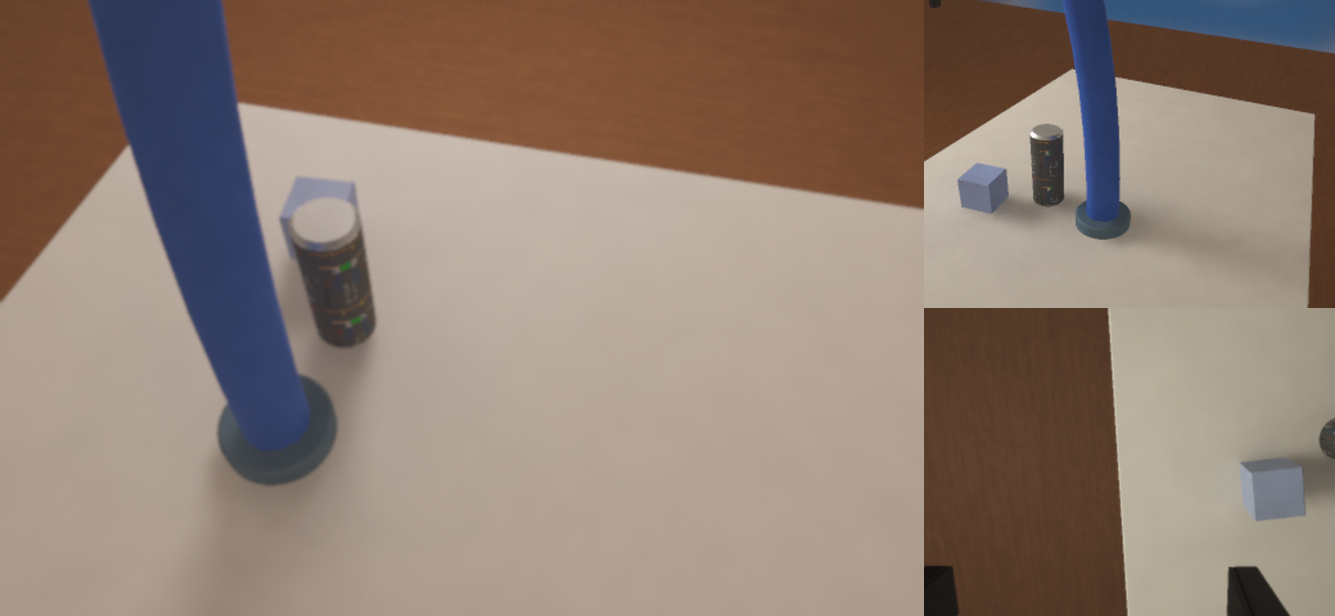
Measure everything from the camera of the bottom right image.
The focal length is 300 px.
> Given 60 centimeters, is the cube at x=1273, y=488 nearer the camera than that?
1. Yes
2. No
1
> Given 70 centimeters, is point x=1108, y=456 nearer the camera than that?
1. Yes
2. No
2
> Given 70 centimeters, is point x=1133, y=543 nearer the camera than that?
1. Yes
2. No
1
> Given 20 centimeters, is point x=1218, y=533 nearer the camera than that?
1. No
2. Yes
1
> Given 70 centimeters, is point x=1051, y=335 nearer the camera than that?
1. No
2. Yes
1
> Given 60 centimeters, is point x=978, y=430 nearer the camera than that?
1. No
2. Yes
1
